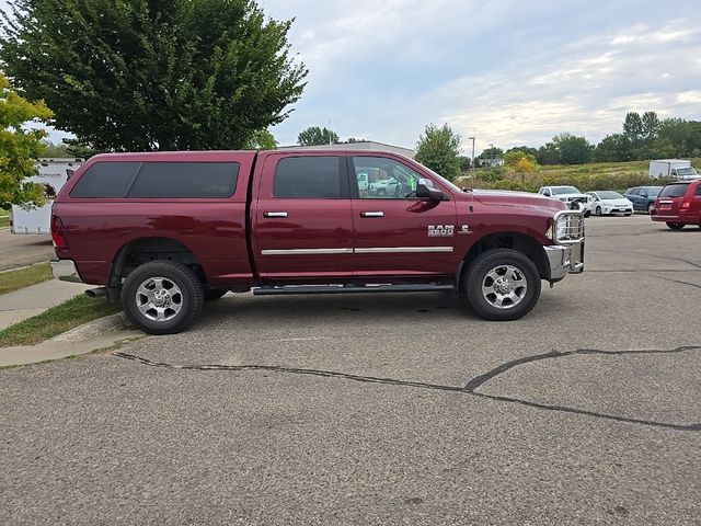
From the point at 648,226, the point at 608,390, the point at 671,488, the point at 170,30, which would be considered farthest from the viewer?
the point at 648,226

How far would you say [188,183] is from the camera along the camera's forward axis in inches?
245

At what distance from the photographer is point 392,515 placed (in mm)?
2701

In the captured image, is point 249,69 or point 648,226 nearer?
point 249,69

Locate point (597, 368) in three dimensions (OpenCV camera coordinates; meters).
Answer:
(2.09, 0.89, 4.67)

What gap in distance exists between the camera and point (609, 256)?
12.1 m

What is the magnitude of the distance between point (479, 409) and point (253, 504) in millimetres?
1793

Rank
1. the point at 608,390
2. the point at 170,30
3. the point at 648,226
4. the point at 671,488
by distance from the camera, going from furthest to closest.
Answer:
the point at 648,226 → the point at 170,30 → the point at 608,390 → the point at 671,488

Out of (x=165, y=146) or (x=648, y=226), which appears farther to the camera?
(x=648, y=226)

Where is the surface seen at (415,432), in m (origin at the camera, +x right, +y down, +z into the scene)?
(0.42, 1.10, 3.58)

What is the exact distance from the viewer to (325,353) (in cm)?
532

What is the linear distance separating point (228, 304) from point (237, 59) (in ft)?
25.3

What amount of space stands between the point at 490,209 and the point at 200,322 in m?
3.71

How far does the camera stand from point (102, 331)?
641cm

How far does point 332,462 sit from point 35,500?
1596 mm

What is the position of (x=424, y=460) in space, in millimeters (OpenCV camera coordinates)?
(431, 1153, 3215)

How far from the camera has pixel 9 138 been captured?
7793 mm

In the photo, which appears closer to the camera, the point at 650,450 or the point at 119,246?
the point at 650,450

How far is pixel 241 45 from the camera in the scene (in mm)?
13398

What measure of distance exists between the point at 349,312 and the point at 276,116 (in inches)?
423

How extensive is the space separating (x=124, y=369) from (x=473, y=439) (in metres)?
3.25

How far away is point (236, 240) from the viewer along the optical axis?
20.2 ft

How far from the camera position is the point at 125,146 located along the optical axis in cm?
1483
